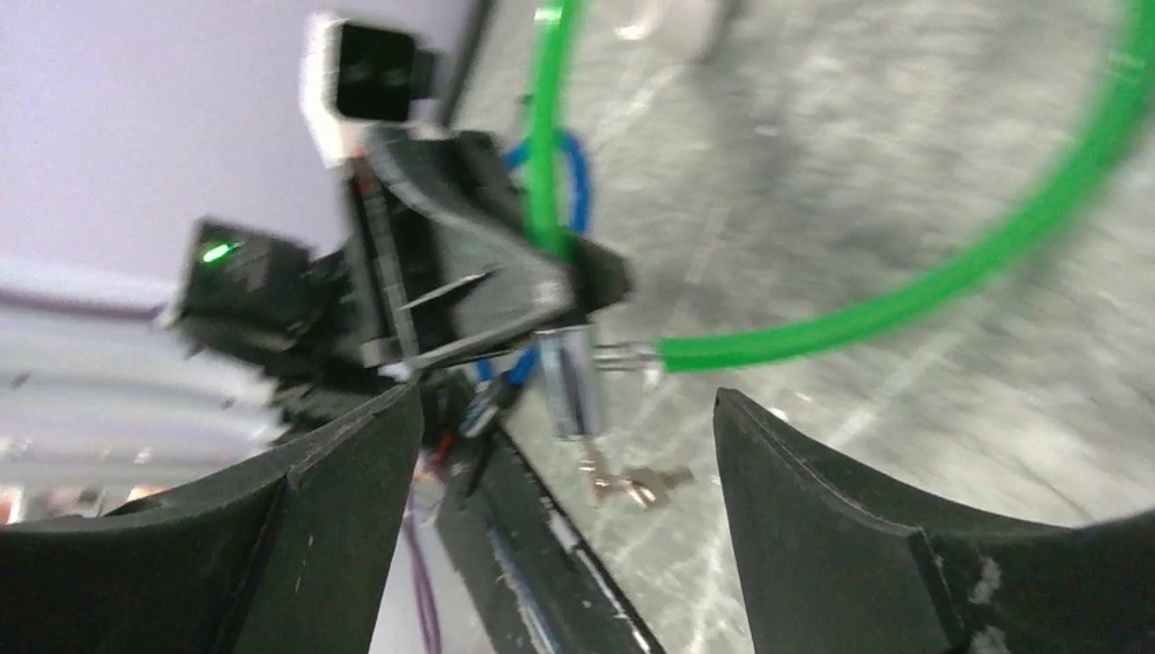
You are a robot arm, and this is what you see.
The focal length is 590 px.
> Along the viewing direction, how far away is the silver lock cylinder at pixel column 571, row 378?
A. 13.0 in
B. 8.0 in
B.
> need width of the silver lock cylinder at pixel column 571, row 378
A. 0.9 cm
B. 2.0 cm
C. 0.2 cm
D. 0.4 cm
B.
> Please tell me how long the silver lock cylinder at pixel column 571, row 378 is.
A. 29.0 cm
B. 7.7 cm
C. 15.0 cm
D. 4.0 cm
D.
